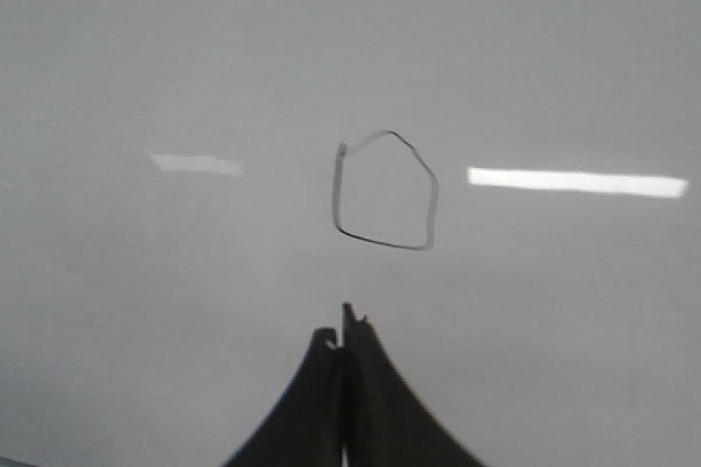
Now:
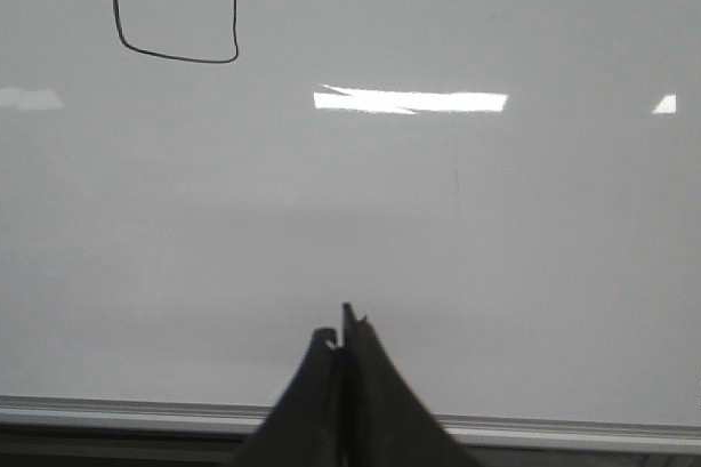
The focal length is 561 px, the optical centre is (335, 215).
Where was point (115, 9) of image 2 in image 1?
[333, 200]
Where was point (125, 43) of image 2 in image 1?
[338, 229]
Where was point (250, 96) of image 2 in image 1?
[440, 280]
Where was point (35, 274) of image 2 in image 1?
[249, 410]
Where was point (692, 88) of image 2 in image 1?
out of view
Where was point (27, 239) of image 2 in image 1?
[247, 380]
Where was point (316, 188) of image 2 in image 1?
[497, 370]
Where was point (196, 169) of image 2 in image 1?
[388, 339]
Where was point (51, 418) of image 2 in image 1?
out of view
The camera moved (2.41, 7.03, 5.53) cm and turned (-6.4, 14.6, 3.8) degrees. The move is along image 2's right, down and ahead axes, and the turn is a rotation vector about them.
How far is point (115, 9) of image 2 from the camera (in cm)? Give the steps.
Same point in image 1: (333, 200)
Lens distortion: small
Corrected for the turn = (333, 200) rotated by (6.4, -14.6, -3.8) degrees = (183, 140)
Parallax in y = 140 − 9 = 131 px
Pixels from centre = 140 − 215 = -75 px
Depth = (focal length × move down − pixels from centre × move ahead) ÷ parallax = (561 × 7.03 − (-75) × 5.53) ÷ 131 = (3943.83 − (-414.75)) ÷ 131 = 4358.58 ÷ 131 = 33.3 cm
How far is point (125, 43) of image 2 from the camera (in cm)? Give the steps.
Same point in image 1: (338, 229)
Lens distortion: small
Corrected for the turn = (338, 229) rotated by (6.4, -14.6, -3.8) degrees = (191, 170)
Parallax in y = 170 − 43 = 127 px
Pixels from centre = 170 − 215 = -45 px
Depth = (focal length × move down − pixels from centre × move ahead) ÷ parallax = (561 × 7.03 − (-45) × 5.53) ÷ 127 = (3943.83 − (-248.85)) ÷ 127 = 4192.68 ÷ 127 = 33.0 cm
